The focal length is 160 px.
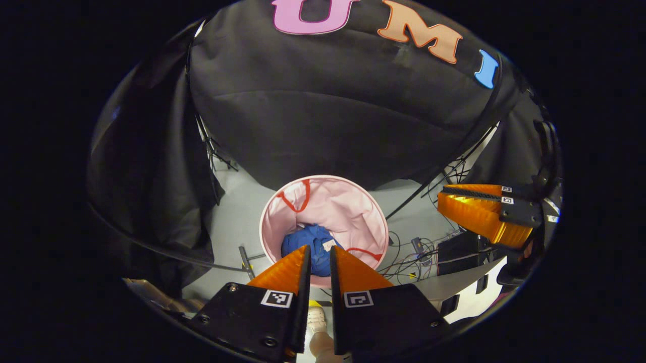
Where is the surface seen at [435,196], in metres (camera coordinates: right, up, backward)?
(0.880, -0.104, -1.040)

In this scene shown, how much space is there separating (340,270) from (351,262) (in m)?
0.014

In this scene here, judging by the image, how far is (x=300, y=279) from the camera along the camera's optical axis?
85 millimetres

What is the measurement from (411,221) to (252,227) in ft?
3.044

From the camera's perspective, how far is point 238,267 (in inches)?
22.32

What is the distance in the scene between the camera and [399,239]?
0.840m

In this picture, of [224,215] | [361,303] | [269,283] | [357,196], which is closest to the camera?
[361,303]

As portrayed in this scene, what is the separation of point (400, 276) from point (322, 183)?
2.598 ft

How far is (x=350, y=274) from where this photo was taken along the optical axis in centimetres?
9.0

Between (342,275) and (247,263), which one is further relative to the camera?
(247,263)

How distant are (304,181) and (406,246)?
0.794m

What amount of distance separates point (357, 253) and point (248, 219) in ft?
1.702

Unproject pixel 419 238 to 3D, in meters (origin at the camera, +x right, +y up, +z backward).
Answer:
(0.608, -0.383, -0.844)

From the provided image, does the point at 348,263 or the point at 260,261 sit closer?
the point at 348,263

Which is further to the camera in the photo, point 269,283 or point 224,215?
point 224,215

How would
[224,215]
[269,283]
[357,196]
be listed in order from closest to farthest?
1. [269,283]
2. [357,196]
3. [224,215]

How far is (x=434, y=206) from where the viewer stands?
991 mm

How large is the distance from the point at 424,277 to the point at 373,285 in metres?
1.061

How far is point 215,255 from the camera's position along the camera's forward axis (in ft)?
1.875

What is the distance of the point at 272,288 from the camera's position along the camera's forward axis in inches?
2.84

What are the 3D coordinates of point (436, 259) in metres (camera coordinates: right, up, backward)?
(0.751, -0.562, -0.768)

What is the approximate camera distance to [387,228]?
415 millimetres

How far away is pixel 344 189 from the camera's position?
1.613ft
